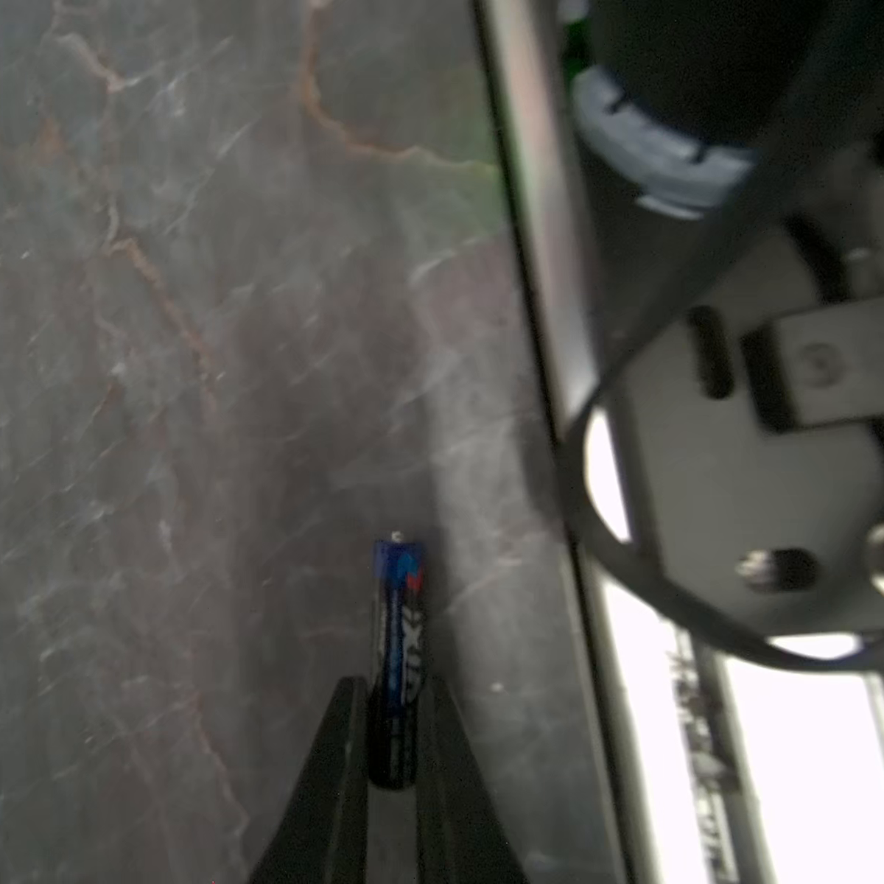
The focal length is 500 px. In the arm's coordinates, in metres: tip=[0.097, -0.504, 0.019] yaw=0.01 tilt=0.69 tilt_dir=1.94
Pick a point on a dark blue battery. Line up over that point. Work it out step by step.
Dark blue battery: at (395, 605)
Where the gripper would land: (390, 705)
Offset right in the image ~ 0.001 m
Offset up in the image ~ 0.018 m
Image right, in the arm's axes = (cos(yaw), sin(yaw)) = (cos(0.01), sin(0.01)) = (1.000, 0.010)
Image up, in the arm's axes = (-sin(yaw), cos(yaw)) = (-0.010, 1.000)
Move = offset right * image right + offset up * image up = 0.001 * (1.000, 0.010) + 0.018 * (-0.010, 1.000) = (0.001, 0.018) m
Goal = tip + move = (0.097, -0.504) + (0.001, 0.018) = (0.098, -0.486) m
Distance to move = sqrt(0.001**2 + 0.018**2) = 0.018 m
Already lined up (within 0.02 m)? 0.018 < 0.02, so yes
